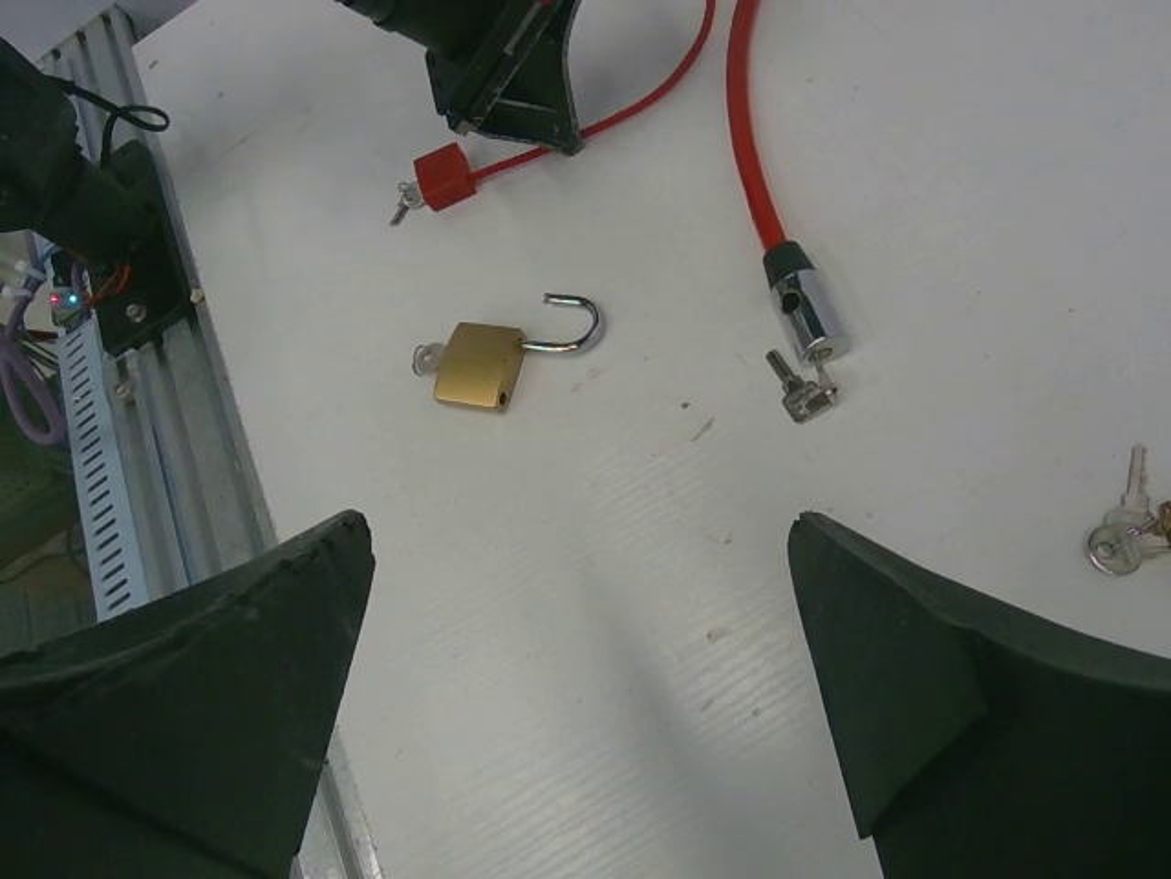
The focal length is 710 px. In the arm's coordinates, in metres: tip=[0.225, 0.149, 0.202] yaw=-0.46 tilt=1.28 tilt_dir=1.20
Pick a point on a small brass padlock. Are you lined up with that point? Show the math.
Small brass padlock: at (478, 365)
Spot straight below the gripper: (706, 635)
Offset right in the picture ~ -0.111 m
Offset up in the picture ~ 0.143 m
Picture right, in the arm's axes = (cos(yaw), sin(yaw)) = (cos(-0.46), sin(-0.46)) = (0.896, -0.444)
Picture up, in the arm's axes = (-sin(yaw), cos(yaw)) = (0.444, 0.896)
Move = offset right * picture right + offset up * picture up = -0.111 * (0.896, -0.444) + 0.143 * (0.444, 0.896) = (-0.036, 0.177) m
New position = tip + move = (0.225, 0.149) + (-0.036, 0.177) = (0.189, 0.326) m
Length of the move = sqrt((-0.036)**2 + 0.177**2) = 0.181 m
Lined up (within 0.02 m)? 0.181 >= 0.02, so no
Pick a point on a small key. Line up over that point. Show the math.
Small key: at (408, 191)
Spot straight below the gripper: (706, 635)
Offset right in the picture ~ -0.177 m
Offset up in the picture ~ 0.288 m
Picture right, in the arm's axes = (cos(yaw), sin(yaw)) = (cos(-0.46), sin(-0.46)) = (0.896, -0.444)
Picture up, in the arm's axes = (-sin(yaw), cos(yaw)) = (0.444, 0.896)
Move = offset right * picture right + offset up * picture up = -0.177 * (0.896, -0.444) + 0.288 * (0.444, 0.896) = (-0.031, 0.337) m
New position = tip + move = (0.225, 0.149) + (-0.031, 0.337) = (0.194, 0.486) m
Length of the move = sqrt((-0.031)**2 + 0.337**2) = 0.338 m
Lined up to begin with (within 0.02 m)? 0.338 >= 0.02, so no
